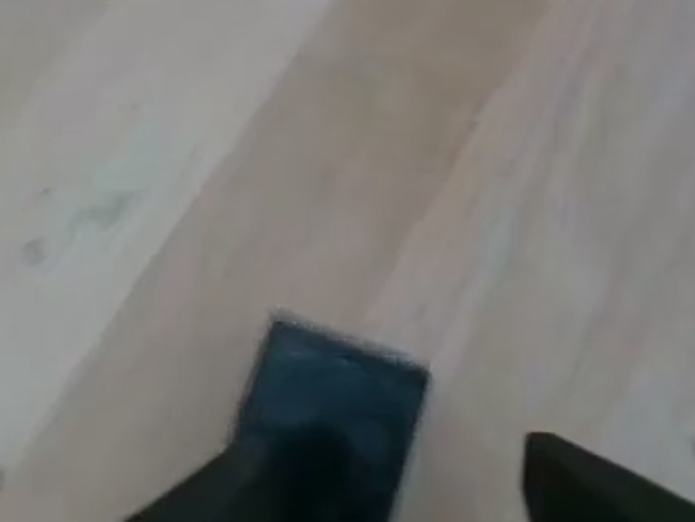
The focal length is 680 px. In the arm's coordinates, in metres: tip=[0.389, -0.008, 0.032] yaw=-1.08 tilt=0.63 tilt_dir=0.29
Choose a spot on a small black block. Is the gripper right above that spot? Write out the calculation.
Small black block: pixel (328, 485)
Going straight down, the gripper lands at: (382, 461)
Offset right in the picture ≈ -0.010 m
Offset up in the picture ≈ -0.004 m
Picture right, in the arm's axes = (cos(yaw), sin(yaw)) = (cos(-1.08), sin(-1.08)) = (0.471, -0.882)
Picture up, in the arm's axes = (-sin(yaw), cos(yaw)) = (0.882, 0.471)
Move = offset right × picture right + offset up × picture up = -0.010 × (0.471, -0.882) + (-0.004) × (0.882, 0.471) = (-0.008, 0.007) m
Goal = tip + move = (0.389, -0.008) + (-0.008, 0.007) = (0.381, -0.001) m
Distance to move = √((-0.008)² + 0.007²) = 0.011 m
Lined up (within 0.02 m)? 0.011 < 0.02, so yes
